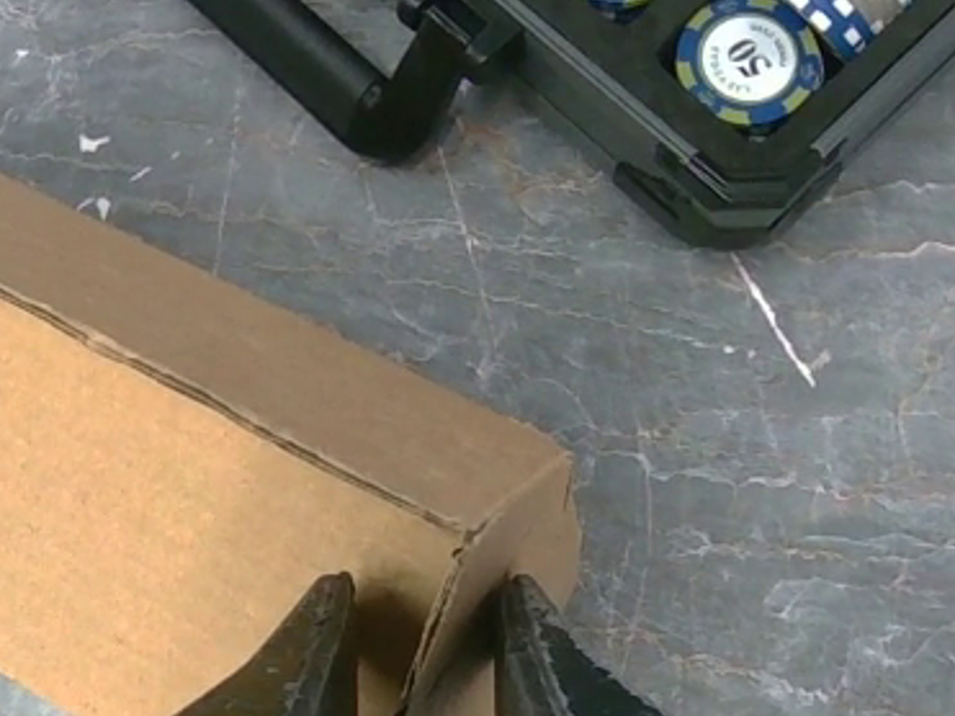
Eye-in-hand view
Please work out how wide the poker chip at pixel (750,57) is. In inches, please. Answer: around 1.5 in
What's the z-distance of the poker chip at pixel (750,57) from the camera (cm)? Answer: around 31.2 cm
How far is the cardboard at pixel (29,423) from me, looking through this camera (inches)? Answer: around 6.2 in
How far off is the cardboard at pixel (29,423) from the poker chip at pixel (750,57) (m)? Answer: around 0.239 m
